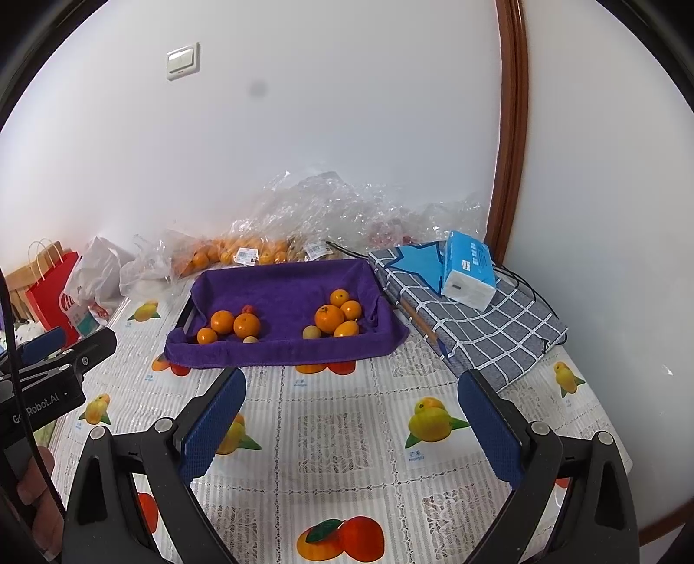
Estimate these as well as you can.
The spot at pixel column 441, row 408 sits 297 mm from the camera.
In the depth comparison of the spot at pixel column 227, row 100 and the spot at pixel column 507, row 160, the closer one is the spot at pixel column 227, row 100.
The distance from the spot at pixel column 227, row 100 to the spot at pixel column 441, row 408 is 713 mm.
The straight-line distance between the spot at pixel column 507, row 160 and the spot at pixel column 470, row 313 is 445 mm.
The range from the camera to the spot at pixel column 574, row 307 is 434 mm.
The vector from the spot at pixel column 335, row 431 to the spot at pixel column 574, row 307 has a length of 546 mm.
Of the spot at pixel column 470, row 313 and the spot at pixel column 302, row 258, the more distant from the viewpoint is the spot at pixel column 302, row 258.
